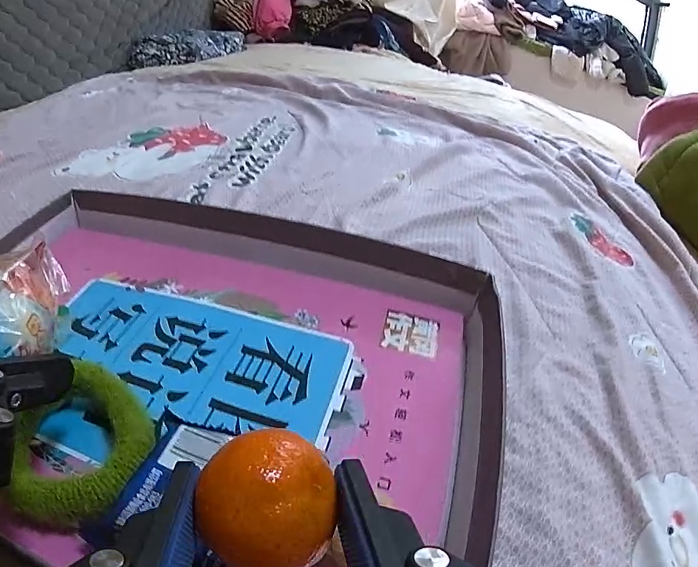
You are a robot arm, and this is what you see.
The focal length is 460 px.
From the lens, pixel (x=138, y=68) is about 101.7 centimeters away.
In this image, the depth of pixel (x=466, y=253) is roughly 33.1 centimeters.
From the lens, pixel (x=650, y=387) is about 23.9 centimeters away.
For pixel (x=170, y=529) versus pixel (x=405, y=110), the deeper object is pixel (x=405, y=110).
